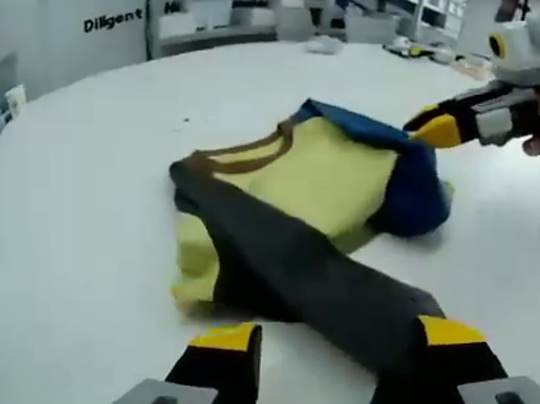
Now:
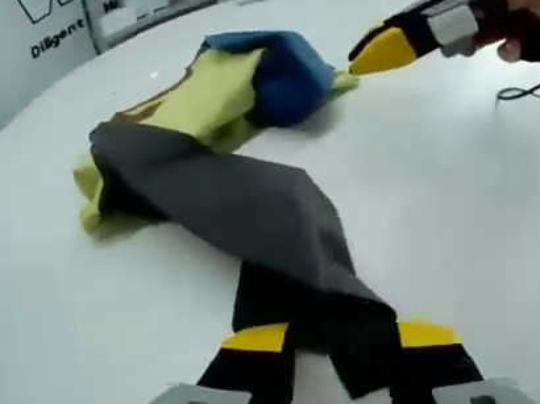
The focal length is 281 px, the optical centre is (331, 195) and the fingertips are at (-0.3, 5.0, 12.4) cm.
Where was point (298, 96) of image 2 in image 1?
[427, 214]
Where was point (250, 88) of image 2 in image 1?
[383, 193]
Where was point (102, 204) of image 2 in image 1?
[216, 293]
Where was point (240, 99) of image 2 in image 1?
[371, 201]
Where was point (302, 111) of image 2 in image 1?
[425, 227]
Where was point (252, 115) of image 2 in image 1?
[374, 218]
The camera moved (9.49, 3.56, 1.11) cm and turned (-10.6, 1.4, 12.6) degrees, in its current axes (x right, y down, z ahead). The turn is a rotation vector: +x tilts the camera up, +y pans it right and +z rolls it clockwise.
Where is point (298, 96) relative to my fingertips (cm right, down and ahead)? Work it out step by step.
In image 1: (427, 214)
Lens distortion: small
With the camera's turn undone = (427, 214) rotated by (10.6, -1.4, -12.6) degrees = (417, 141)
Disparity in x = 417 − 298 = 119 px
Pixels from centre = 417 − 331 = 86 px
Depth = (focal length × move right − pixels from centre × move ahead) / disparity = (281 × 9.49 − 86 × 1.11) / 119 = (2666.69 − 95.46) / 119 = 2571.23 / 119 = 21.6 cm
Right of the camera ≈ -2.7 cm
Down from the camera ≈ -8.0 cm
Offset = (right, down, depth) − fingertips = (-2.7, -8.0, 21.6) − (-0.3, 5.0, 12.4) = (-2.4, -13.0, 9.2) cm
If I closed now, would that point be between the fingertips? no
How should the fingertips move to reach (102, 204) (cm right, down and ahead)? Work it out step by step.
In image 1: (216, 293)
Lens distortion: too large to triangulate
Estimated depth ≈ 14.4 cm
Right of the camera ≈ -15.7 cm
Down from the camera ≈ 0.6 cm
Offset = (right, down, depth) − fingertips = (-15.7, 0.6, 14.4) − (-0.3, 5.0, 12.4) = (-15.4, -4.4, 2.0) cm
If I closed now, would that point be between the fingertips? no
